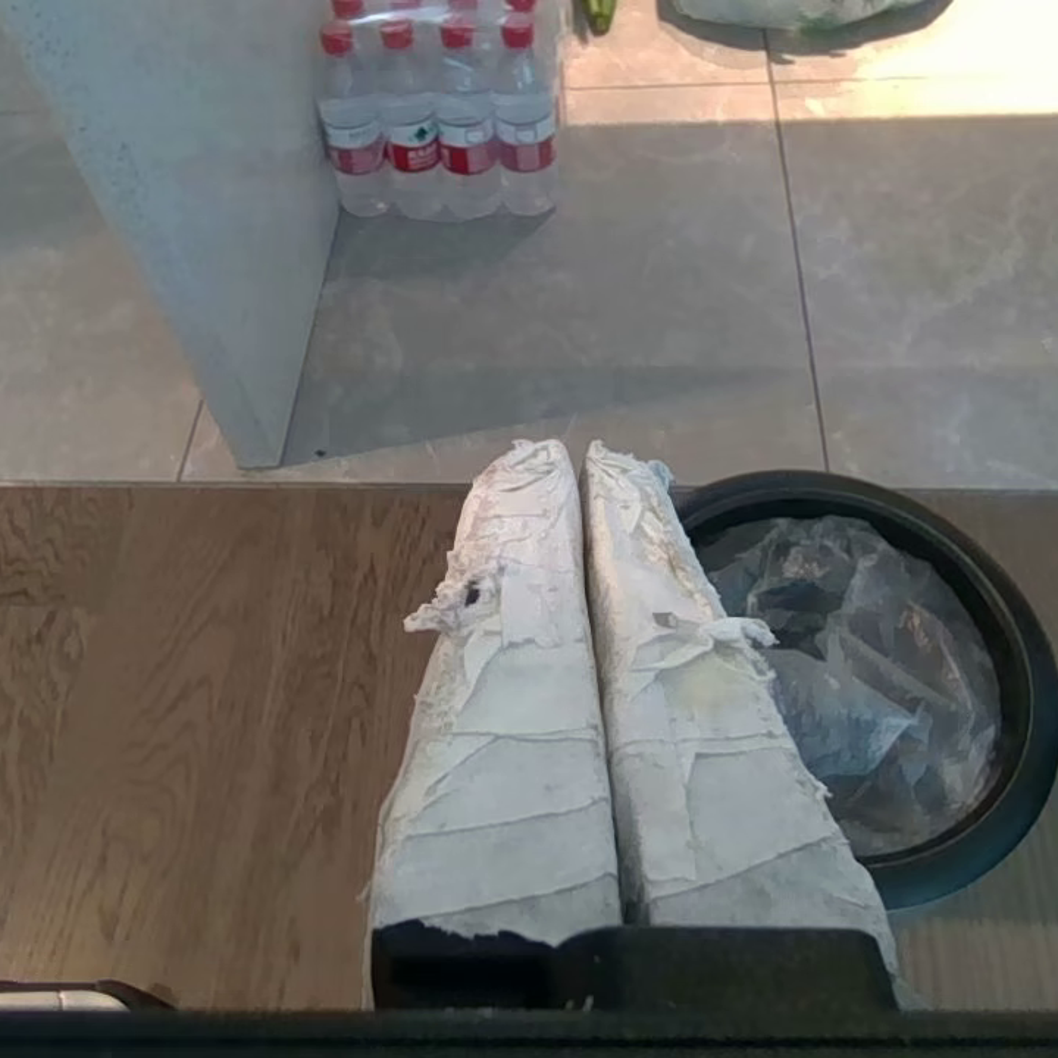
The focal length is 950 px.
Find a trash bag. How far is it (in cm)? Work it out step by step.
Location: (876, 656)
Edge pixels: (799, 518), (957, 822)
Span in pixels = sqrt((957 - 799)**2 + (822 - 518)**2) = 343 px
Real span ~ 15.3 cm
Distance from the camera = focal length * real span / span in pixels = 950 * 15.3 / 343 = 42.4 cm
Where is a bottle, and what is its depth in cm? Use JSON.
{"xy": [347, 100], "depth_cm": 100.3}
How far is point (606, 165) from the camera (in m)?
1.147
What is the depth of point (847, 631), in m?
0.444
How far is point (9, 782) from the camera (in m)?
0.780
